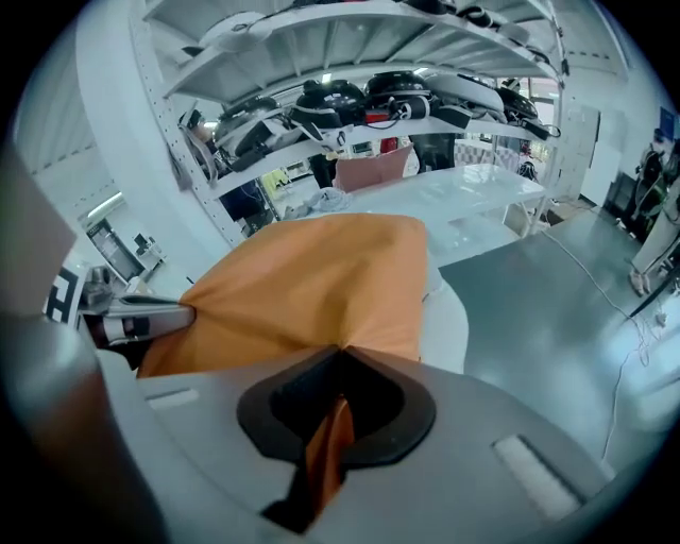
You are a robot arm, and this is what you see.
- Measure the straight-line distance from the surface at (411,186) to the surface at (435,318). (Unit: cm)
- 87.0cm
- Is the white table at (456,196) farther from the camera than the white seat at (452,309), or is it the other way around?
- That would be the white table.
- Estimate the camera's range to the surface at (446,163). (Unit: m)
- It's roughly 1.051m from the lens.
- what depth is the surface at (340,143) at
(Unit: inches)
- I'd say 14.7in.
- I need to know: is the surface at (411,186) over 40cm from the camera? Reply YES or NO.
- YES.
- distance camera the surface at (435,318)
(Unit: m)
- Depth: 0.414m.
